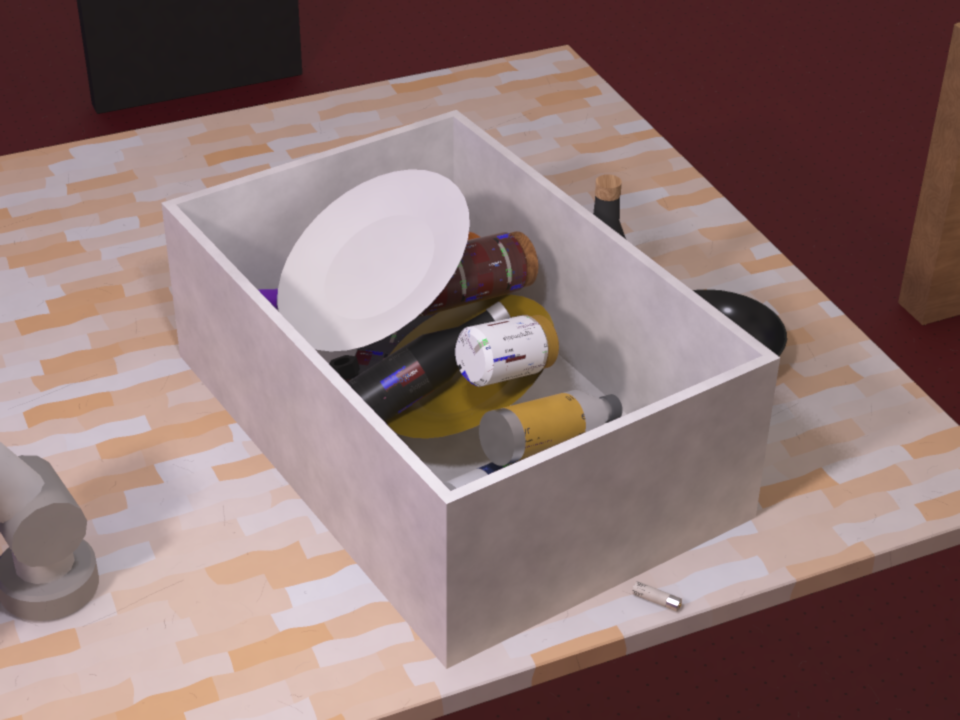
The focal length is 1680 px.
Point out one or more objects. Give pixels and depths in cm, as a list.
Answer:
- nut (345, 366): 196.5 cm
- bottle (416, 368): 185.1 cm

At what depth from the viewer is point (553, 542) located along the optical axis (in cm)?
164.4

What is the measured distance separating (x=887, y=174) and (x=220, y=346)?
2108 mm

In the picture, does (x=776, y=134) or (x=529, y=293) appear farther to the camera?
(x=776, y=134)

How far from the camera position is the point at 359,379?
185.6cm

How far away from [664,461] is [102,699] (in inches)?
23.42

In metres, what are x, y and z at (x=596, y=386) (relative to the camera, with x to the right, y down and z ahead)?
(0.139, 0.032, 2.002)

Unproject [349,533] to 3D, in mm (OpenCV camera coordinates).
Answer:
(-136, 181, 1756)

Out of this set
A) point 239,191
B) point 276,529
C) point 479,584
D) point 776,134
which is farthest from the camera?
point 776,134

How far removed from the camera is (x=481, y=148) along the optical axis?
6.707 feet

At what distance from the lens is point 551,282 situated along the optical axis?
2010 mm

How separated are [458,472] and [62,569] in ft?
1.464

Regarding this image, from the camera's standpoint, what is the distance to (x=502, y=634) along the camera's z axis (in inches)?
66.02

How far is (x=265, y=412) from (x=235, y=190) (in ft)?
0.903

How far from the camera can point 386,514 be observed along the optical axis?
5.416ft

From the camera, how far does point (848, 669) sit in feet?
8.200

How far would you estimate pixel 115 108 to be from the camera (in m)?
3.787

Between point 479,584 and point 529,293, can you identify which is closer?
point 479,584
